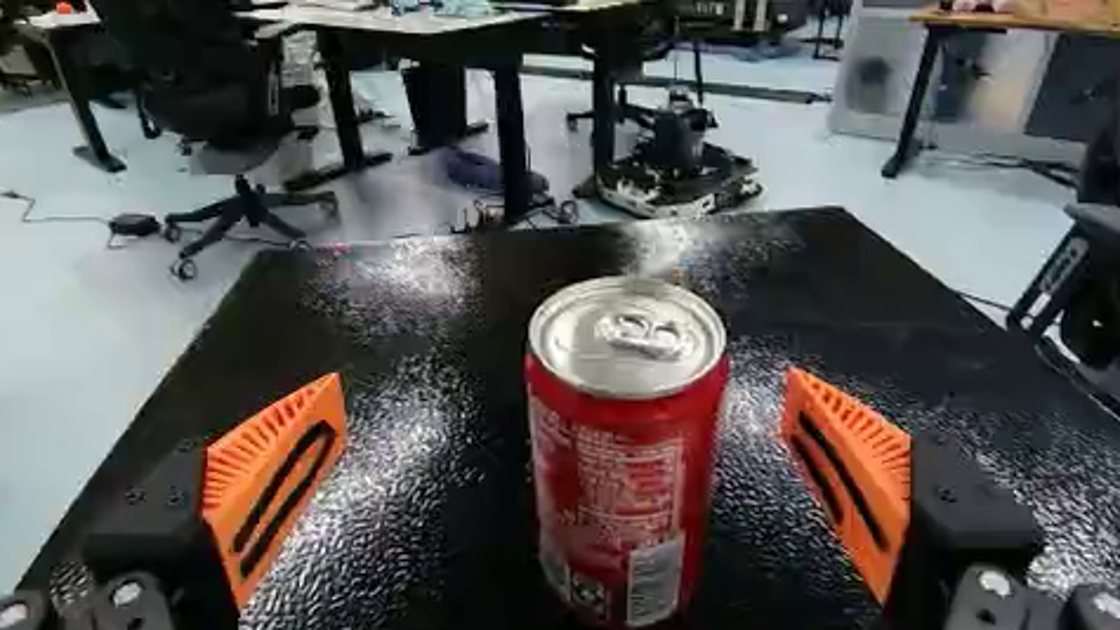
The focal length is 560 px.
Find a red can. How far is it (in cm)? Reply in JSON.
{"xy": [623, 352], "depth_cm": 14.9}
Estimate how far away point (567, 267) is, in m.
0.389
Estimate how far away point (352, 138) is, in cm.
278.7
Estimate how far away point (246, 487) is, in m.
0.129
